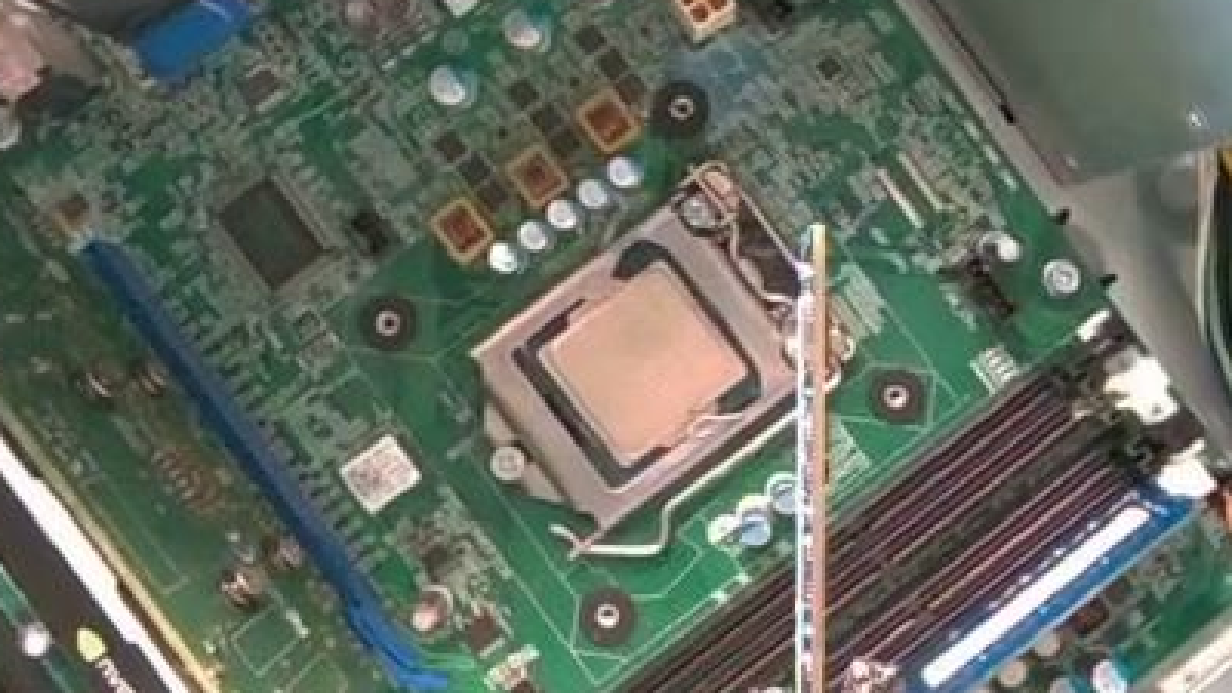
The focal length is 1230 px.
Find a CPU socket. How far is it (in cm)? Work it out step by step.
Pixel: (636, 380)
Edges: (530, 465), (787, 263)
Size in the image = √((787 − 530)² + (465 − 263)²) = 327 px
Real size ≈ 6.7 cm
Distance from the camera = focal length × real size / size in the image = 1230 × 6.7 / 327 = 25.2 cm
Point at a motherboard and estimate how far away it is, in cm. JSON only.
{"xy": [281, 380], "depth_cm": 24.9}
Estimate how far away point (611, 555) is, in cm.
25.2
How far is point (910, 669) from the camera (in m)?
0.241
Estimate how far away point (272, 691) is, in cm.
19.1
